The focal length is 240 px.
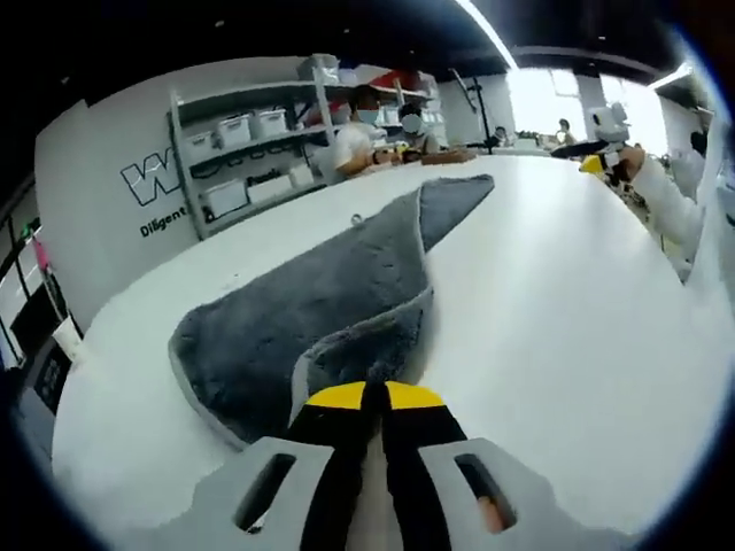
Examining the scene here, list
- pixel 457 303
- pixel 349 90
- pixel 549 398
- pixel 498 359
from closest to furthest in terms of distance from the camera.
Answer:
pixel 549 398
pixel 498 359
pixel 457 303
pixel 349 90

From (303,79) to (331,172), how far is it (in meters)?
1.780

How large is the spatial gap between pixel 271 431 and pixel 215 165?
2.701 metres

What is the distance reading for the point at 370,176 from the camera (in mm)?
1189

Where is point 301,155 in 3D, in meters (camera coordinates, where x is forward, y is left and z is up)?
(2.710, 0.894, 1.511)

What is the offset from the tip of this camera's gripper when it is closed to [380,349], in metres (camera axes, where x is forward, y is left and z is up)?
(0.016, -0.007, 0.007)

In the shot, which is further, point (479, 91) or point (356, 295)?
point (479, 91)

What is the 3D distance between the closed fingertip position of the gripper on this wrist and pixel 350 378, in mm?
12

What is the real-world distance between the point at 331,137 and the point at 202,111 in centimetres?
139.7

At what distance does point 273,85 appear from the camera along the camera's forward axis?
5.334 feet

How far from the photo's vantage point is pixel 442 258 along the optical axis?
0.259 metres

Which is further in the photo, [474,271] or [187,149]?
[187,149]

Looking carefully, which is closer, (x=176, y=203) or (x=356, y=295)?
(x=356, y=295)

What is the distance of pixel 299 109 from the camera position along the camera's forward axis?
8.113 ft

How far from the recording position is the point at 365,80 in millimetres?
3219

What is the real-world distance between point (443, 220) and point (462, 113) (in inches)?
246.58

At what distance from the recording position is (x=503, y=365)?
0.127 metres

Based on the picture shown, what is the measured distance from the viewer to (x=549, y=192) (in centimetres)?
43.5

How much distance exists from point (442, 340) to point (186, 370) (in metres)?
0.201

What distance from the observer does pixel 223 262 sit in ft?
1.398

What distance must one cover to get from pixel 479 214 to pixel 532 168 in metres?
0.728

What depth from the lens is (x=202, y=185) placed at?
1.899m

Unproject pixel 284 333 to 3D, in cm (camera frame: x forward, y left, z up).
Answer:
(17.5, 6.8, -4.4)

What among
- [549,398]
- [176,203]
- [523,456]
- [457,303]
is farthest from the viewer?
[176,203]

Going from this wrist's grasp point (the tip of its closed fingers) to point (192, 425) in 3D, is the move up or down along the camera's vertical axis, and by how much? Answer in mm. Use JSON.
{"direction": "down", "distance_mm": 57}

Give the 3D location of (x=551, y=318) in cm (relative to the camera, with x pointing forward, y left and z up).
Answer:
(14.5, -13.5, -3.2)

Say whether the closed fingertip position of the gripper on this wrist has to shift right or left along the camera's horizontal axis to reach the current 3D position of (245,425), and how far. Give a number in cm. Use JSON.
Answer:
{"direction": "left", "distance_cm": 7.7}
